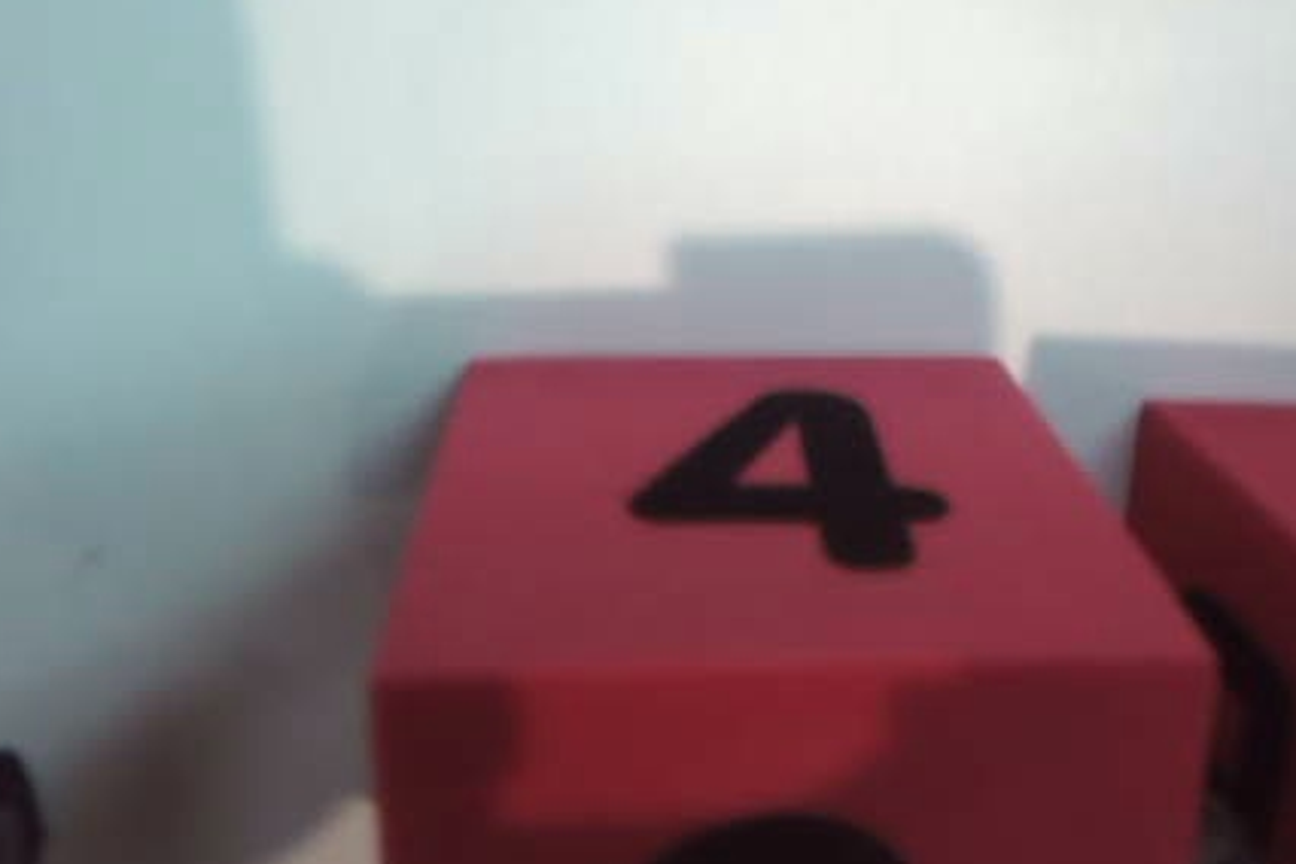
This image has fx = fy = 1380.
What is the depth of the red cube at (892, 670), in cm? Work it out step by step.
Actual span ≈ 4.9 cm
Edge pixels: (378, 670), (1209, 670)
Apparent span = 1209 - 378 = 831 px
Depth = focal length × actual span / apparent span = 1380 × 4.9 / 831 = 8.1 cm
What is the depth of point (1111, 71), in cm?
12.7
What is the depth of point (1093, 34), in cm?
12.6
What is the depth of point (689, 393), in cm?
12.1
